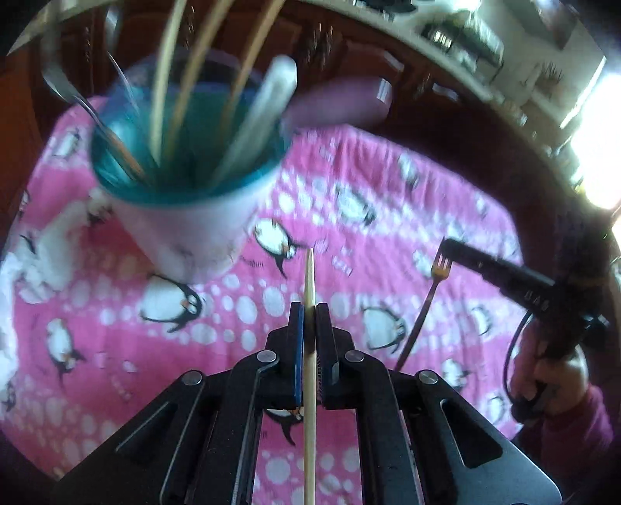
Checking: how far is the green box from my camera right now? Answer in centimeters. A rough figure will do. I don't see the green box anywhere in the frame.
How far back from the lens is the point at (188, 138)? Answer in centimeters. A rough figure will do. 14 centimetres
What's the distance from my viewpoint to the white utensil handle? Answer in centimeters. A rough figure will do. 10 centimetres
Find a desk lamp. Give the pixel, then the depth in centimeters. There isn't a desk lamp in this view.
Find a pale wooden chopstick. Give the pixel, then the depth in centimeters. (309, 280), 14 centimetres
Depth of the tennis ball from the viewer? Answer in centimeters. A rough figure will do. I can't answer that: there isn't a tennis ball in the photo.
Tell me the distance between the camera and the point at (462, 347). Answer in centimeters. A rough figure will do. 23 centimetres
